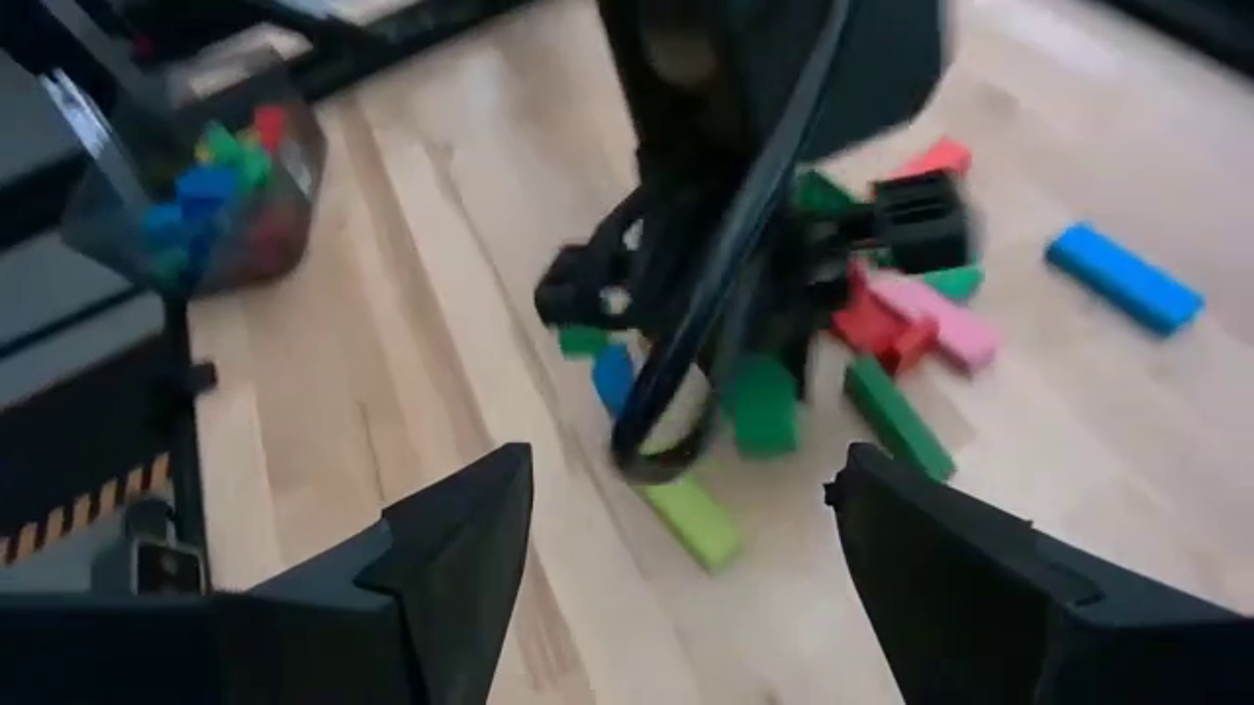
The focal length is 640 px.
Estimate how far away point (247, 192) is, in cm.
47.3
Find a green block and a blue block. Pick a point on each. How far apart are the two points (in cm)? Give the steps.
Green block: at (961, 292), depth ~ 36.1 cm
Blue block: at (1157, 300), depth ~ 33.2 cm
Gap in the image plane ~ 9.0 cm
Depth gap = 36.1 - 33.2 = 2.9 cm
Straight-line distance = sqrt(gap in the image plane**2 + depth gap**2) = sqrt(9.0**2 + 2.9**2) = 9.5 cm
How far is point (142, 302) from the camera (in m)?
1.895
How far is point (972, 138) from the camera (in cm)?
43.3
